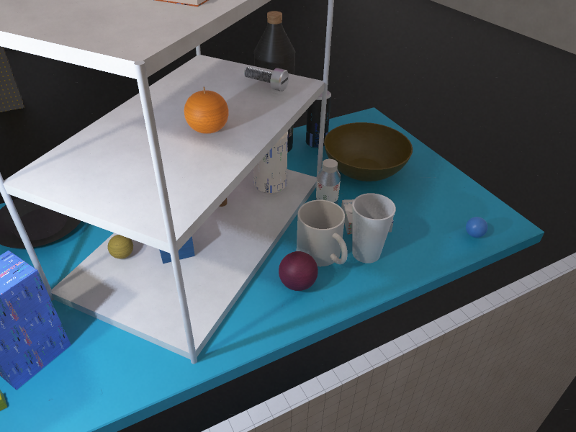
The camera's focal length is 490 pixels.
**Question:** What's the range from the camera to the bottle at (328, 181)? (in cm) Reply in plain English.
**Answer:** The depth at the bottle at (328, 181) is 97.1 centimeters.

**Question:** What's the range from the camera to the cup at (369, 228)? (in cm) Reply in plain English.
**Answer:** The depth at the cup at (369, 228) is 83.4 centimeters.

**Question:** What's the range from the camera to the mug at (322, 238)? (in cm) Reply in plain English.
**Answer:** The depth at the mug at (322, 238) is 84.6 centimeters.

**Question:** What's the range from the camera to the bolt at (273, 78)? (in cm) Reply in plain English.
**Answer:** The depth at the bolt at (273, 78) is 86.8 centimeters.

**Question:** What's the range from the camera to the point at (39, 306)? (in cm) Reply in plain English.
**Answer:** The depth at the point at (39, 306) is 67.3 centimeters.

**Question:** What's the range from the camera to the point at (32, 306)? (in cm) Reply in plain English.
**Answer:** The depth at the point at (32, 306) is 66.2 centimeters.

